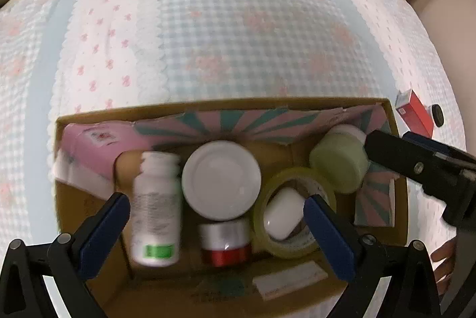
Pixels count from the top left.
(1) Can you estimate how wide the white lid at pixel (220, 174) actually is (cm)?
Solution: about 6.8 centimeters
(2) Calculate the distance from the cardboard box at pixel (168, 300) to the yellowish tape roll at pixel (300, 245). Report lengths in cm.
Solution: about 14.4 centimeters
(3) Find which of the yellowish tape roll at pixel (300, 245) and the cardboard box at pixel (168, 300) lies farther from the camera.
Solution: the yellowish tape roll
(4) So how far away from us is the white lid at pixel (220, 174) in this picture (cm)?
Solution: about 17.3 centimeters
